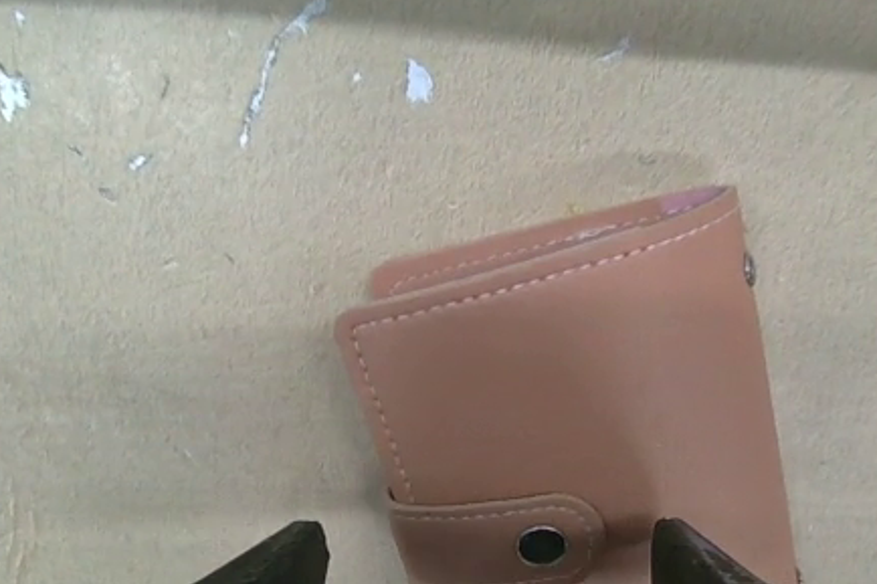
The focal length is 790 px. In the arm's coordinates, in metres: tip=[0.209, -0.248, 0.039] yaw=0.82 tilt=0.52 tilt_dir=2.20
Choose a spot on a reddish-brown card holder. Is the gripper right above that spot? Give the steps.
Reddish-brown card holder: pixel (568, 419)
Spot straight below the gripper: (484, 530)
Gap right in the image ~ 0.016 m
Gap up in the image ~ 0.021 m
Image right, in the arm's axes = (cos(yaw), sin(yaw)) = (cos(0.82), sin(0.82)) = (0.682, 0.731)
Image up, in the arm's axes = (-sin(yaw), cos(yaw)) = (-0.731, 0.682)
Move = gap right * image right + gap up * image up = 0.016 * (0.682, 0.731) + 0.021 * (-0.731, 0.682) = (-0.004, 0.026) m
Target = tip + move = (0.209, -0.248) + (-0.004, 0.026) = (0.205, -0.222) m
Length of the move = sqrt((-0.004)**2 + 0.026**2) = 0.026 m
Lined up (within 0.02 m)? 0.026 >= 0.02, so no
